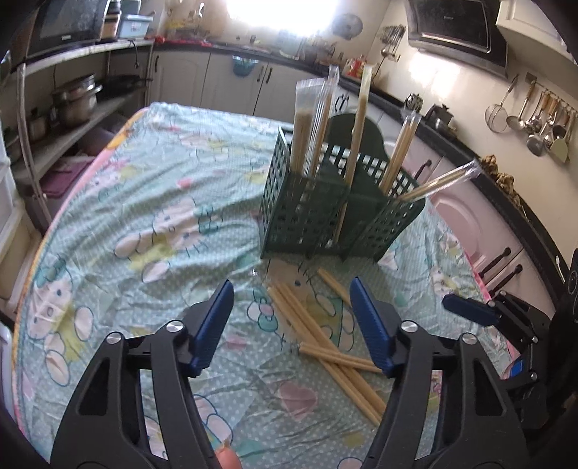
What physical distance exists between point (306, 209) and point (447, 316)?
0.277 m

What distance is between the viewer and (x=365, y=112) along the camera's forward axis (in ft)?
0.494

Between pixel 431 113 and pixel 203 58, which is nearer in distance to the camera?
pixel 431 113

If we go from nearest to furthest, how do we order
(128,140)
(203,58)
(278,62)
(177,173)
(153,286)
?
(153,286) < (177,173) < (128,140) < (203,58) < (278,62)

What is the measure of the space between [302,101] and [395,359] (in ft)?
0.417

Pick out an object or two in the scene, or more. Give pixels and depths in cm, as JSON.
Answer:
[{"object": "green utensil basket", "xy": [327, 213], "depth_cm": 22.0}, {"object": "tablecloth", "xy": [152, 217], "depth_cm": 22.8}]

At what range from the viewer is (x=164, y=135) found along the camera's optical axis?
1.192 ft

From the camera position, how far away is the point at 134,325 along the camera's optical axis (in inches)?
5.68

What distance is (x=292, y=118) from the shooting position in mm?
1582

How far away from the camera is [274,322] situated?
193 mm

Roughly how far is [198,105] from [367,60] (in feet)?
5.418

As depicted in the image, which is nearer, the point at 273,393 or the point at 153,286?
the point at 273,393

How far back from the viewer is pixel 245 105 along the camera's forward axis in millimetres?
1426

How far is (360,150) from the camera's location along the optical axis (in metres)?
0.249

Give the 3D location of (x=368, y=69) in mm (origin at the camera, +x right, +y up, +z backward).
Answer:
(59, 118, -125)

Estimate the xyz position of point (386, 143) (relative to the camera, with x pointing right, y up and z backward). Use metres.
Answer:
(0.409, 0.361, -0.819)

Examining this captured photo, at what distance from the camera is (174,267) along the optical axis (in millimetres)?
197

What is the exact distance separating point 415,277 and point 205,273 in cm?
29.3
